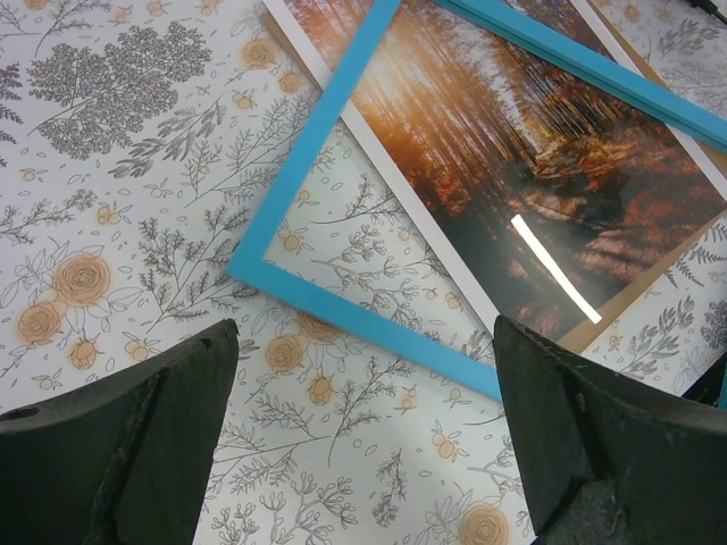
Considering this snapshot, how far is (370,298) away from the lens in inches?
14.14

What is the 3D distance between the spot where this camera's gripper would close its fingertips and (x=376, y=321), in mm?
186

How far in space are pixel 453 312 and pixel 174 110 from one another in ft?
0.941

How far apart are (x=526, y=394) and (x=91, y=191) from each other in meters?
0.357

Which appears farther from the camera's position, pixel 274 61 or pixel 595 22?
pixel 595 22

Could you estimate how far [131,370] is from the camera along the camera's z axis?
10.0cm

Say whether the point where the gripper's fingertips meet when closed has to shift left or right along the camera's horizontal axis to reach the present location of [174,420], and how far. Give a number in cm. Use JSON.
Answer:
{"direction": "left", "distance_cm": 4.3}

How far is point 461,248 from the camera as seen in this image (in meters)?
0.375

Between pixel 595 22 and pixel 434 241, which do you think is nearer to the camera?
pixel 434 241

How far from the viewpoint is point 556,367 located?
10.0cm

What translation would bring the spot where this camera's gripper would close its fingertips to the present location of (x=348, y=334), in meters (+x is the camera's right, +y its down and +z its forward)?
(-0.015, 0.028, 0.201)

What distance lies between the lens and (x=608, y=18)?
0.466 meters

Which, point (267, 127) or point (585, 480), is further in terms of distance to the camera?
point (267, 127)

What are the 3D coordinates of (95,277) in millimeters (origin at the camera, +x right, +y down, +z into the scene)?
(-205, 3, 330)

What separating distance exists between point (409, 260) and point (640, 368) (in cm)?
22.1

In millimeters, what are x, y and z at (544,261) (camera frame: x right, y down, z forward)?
(151, -10, 384)

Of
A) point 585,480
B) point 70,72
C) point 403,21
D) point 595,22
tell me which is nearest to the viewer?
point 585,480

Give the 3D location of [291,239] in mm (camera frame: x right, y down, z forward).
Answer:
(-64, -28, 360)

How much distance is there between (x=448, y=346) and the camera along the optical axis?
0.360 m

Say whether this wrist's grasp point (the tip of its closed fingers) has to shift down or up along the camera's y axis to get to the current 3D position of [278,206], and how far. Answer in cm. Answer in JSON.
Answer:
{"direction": "up", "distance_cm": 7.1}

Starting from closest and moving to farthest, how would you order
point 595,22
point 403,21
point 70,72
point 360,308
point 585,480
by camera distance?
point 585,480 → point 360,308 → point 70,72 → point 403,21 → point 595,22

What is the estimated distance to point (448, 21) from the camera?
0.424 metres

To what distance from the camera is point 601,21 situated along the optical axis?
455mm

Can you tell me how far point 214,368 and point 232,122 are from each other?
11.88 inches

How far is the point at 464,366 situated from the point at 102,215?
0.304 metres

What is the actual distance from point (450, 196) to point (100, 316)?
0.954 ft

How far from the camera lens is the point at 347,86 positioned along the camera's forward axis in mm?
374
